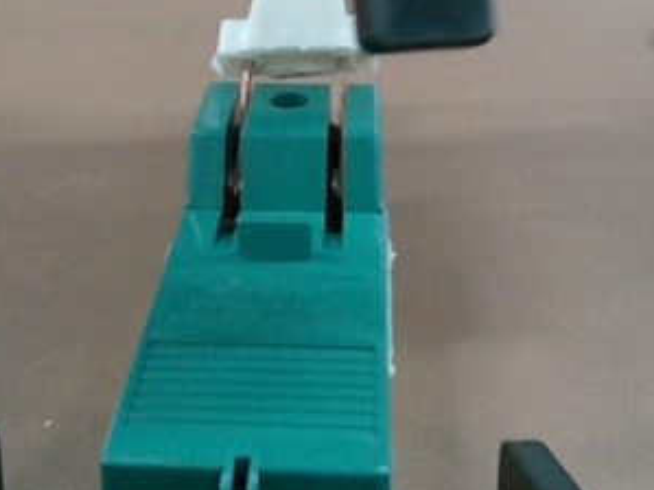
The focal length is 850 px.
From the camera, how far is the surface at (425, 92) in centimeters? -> 31.0
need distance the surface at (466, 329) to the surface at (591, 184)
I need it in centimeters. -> 8.2
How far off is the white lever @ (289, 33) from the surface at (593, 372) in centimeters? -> 10.4
